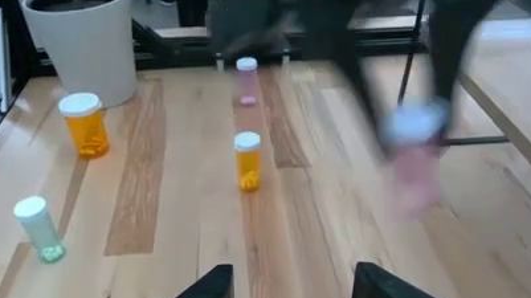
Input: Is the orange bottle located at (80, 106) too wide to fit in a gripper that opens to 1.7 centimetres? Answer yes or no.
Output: yes
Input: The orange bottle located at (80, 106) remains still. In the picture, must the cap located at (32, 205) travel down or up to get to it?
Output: up
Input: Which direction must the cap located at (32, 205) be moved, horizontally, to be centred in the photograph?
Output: right
